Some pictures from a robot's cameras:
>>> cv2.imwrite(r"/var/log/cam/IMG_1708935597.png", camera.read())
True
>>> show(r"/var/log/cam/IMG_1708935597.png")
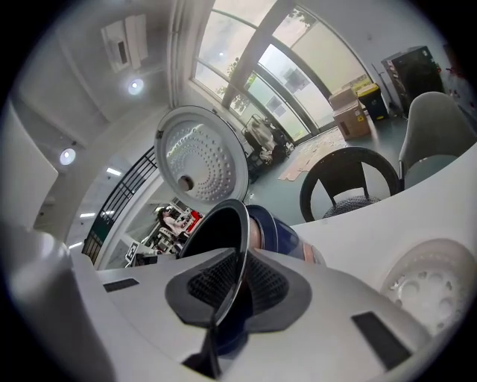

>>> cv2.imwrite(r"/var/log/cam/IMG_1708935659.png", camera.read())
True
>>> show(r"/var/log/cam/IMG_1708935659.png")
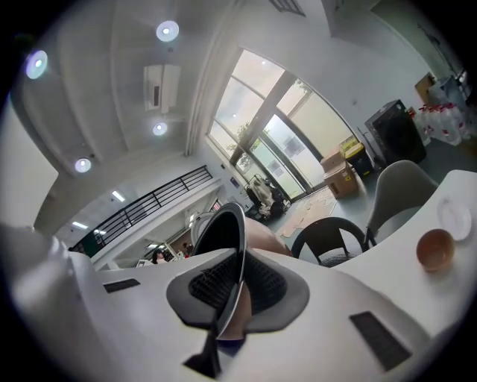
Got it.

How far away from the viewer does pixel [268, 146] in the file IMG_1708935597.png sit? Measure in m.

From where the picture was taken, pixel [268, 146] in the file IMG_1708935597.png is about 3.47 m away.

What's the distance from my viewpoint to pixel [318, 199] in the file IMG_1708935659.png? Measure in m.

Relative to the camera, pixel [318, 199] in the file IMG_1708935659.png sits at a depth of 2.56 m.

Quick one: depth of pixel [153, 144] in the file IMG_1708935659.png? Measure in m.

The range from the camera to pixel [153, 144] in the file IMG_1708935659.png is 4.44 m.

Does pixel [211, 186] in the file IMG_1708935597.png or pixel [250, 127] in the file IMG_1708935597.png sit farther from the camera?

Comparing pixel [211, 186] in the file IMG_1708935597.png with pixel [250, 127] in the file IMG_1708935597.png, the object at greater depth is pixel [250, 127] in the file IMG_1708935597.png.

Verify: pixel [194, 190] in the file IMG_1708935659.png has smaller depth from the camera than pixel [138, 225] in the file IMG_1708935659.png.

No.

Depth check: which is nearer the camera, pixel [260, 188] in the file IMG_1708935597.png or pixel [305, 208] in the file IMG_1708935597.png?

Between pixel [305, 208] in the file IMG_1708935597.png and pixel [260, 188] in the file IMG_1708935597.png, the nearer to the camera turns out to be pixel [305, 208] in the file IMG_1708935597.png.

